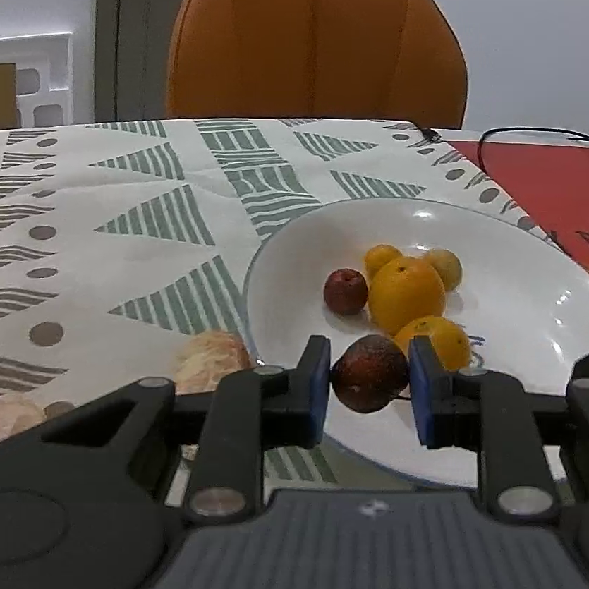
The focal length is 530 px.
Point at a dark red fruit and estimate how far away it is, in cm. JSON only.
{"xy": [343, 292], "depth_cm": 27.8}
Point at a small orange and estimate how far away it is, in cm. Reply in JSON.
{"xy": [406, 292], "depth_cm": 26.5}
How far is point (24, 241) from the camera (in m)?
0.273
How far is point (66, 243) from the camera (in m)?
0.284
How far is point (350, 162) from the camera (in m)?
0.443
